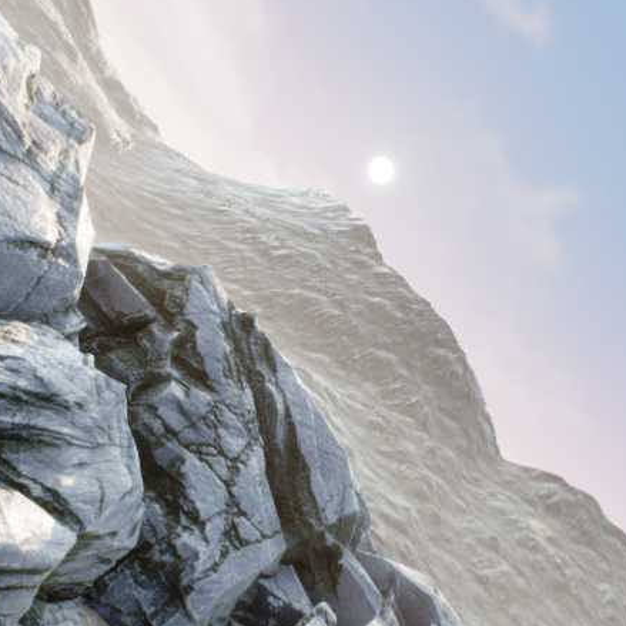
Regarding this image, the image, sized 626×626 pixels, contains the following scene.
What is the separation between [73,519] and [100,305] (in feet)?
29.9

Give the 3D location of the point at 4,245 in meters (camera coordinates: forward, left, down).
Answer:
(9.45, 6.44, -1.37)

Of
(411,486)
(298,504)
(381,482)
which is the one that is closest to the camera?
(298,504)

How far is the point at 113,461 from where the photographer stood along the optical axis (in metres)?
9.54

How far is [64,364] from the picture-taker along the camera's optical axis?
10.2m

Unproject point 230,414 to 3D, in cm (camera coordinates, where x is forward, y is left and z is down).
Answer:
(1503, 279, 342)

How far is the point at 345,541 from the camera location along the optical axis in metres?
18.7

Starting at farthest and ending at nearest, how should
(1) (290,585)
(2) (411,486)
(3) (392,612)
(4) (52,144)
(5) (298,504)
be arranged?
(2) (411,486) > (3) (392,612) > (5) (298,504) > (1) (290,585) > (4) (52,144)

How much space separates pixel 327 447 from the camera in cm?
1863

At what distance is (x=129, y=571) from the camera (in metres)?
10.7

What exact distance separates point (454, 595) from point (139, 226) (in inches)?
2820

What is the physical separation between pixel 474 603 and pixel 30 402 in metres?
54.0

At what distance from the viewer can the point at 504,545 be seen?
66797 mm

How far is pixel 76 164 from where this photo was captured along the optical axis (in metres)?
13.8

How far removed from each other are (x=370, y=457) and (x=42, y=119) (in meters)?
53.7

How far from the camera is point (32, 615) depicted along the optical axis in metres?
8.51

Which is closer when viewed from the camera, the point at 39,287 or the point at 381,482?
the point at 39,287

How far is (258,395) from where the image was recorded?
1717 centimetres

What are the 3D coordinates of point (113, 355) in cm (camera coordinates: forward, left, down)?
(1491, 664, 146)

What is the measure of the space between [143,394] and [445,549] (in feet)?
170

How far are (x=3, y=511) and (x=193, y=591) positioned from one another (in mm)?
5878

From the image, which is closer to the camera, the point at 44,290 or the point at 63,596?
the point at 63,596

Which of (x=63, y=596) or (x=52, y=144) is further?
(x=52, y=144)
